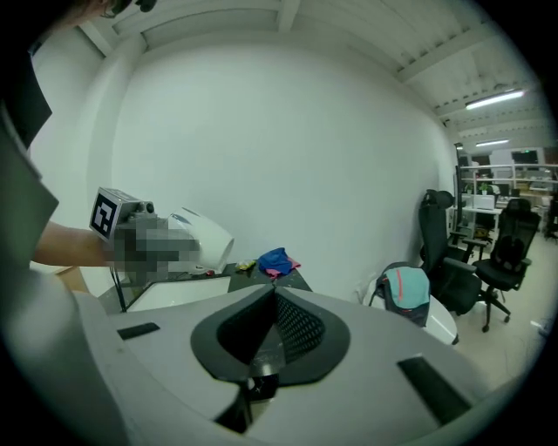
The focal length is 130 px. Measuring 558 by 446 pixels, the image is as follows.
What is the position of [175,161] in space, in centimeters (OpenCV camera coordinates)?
(-53.2, -31.9, 56.1)

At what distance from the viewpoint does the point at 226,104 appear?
22.74 inches

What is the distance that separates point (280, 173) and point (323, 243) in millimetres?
493

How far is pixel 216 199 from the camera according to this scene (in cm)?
63.6

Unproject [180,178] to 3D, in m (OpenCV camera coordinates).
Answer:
(-0.501, -0.228, 0.579)

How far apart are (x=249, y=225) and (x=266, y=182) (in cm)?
24.4

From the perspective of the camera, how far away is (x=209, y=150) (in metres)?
0.597

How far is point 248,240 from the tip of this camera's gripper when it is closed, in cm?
60.6

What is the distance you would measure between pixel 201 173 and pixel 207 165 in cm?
5.3

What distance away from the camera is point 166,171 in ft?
1.822

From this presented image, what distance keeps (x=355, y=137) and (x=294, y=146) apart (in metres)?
0.508

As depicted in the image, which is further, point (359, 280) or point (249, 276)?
point (359, 280)

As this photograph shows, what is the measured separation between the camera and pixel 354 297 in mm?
917

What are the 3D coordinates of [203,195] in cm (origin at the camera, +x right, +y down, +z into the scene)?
(-37.2, -13.4, 61.9)

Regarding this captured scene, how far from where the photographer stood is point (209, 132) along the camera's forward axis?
583 mm

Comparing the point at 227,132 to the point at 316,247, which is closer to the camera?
the point at 227,132

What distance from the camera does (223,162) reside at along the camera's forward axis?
62.2 centimetres

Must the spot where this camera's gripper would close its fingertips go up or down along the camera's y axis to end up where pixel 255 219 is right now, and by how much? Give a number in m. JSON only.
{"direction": "up", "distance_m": 0.067}

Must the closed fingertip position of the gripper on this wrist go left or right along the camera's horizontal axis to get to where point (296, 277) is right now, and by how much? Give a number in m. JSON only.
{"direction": "right", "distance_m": 0.088}

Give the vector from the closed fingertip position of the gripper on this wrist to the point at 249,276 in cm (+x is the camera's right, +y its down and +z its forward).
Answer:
(-10.5, 18.1, 42.4)

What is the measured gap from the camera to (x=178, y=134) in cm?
54.1

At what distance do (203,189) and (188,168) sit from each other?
0.142 metres

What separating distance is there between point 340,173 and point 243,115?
683mm

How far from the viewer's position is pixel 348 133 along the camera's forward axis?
0.755 m
